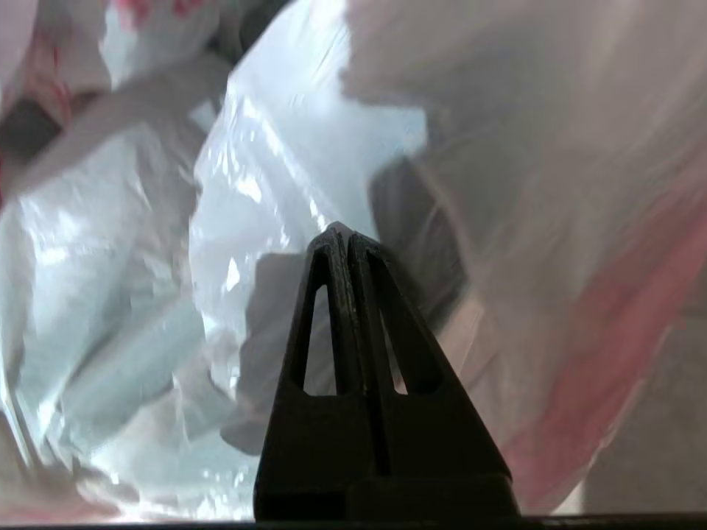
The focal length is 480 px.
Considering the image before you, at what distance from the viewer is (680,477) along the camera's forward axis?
1.223ft

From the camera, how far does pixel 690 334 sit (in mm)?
347

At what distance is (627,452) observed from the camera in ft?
1.250

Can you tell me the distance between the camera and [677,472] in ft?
1.224

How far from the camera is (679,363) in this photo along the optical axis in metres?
0.355

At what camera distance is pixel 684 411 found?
36.3 centimetres

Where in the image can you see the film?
[280, 185]
